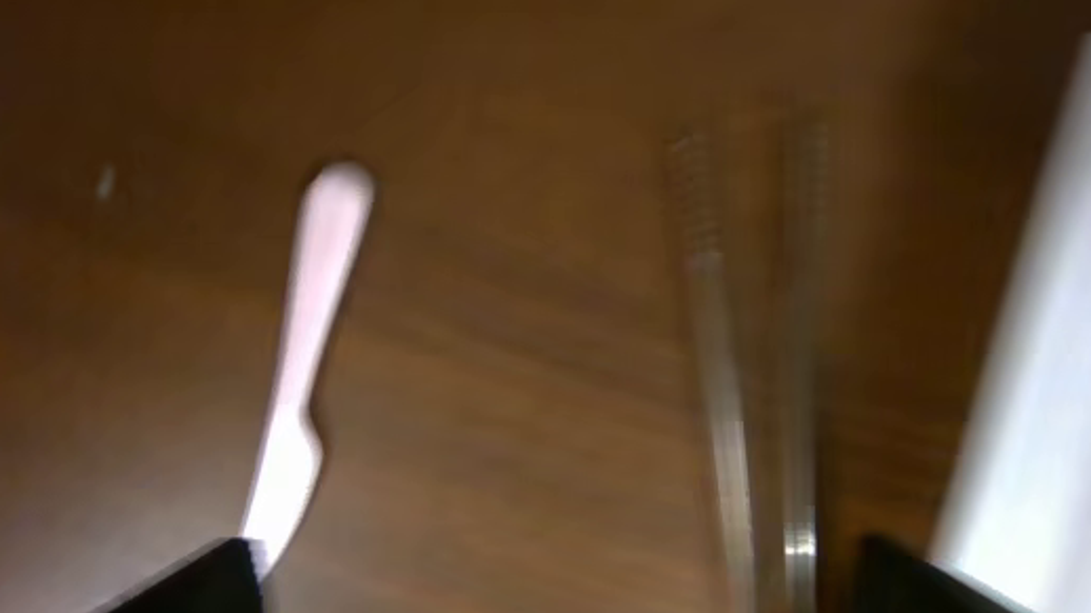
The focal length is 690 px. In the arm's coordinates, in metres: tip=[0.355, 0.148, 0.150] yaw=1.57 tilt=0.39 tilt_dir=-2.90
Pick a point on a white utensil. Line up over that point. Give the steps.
White utensil: pixel (335, 205)
Spot straight below the gripper: (598, 387)
Offset right in the image ≈ -0.098 m
Offset up in the image ≈ 0.066 m
Image right, in the arm's axes = (cos(yaw), sin(yaw)) = (cos(1.57), sin(1.57)) = (0.001, 1.000)
Image up, in the arm's axes = (-sin(yaw), cos(yaw)) = (-1.000, 0.001)
Move = offset right × image right + offset up × image up = -0.098 × (0.001, 1.000) + 0.066 × (-1.000, 0.001) = (-0.066, -0.098) m
New position = tip + move = (0.355, 0.148) + (-0.066, -0.098) = (0.289, 0.050) m
Length of the move = √((-0.066)² + (-0.098)²) = 0.118 m
Lined up already (within 0.02 m)? 0.118 ≥ 0.02, so no
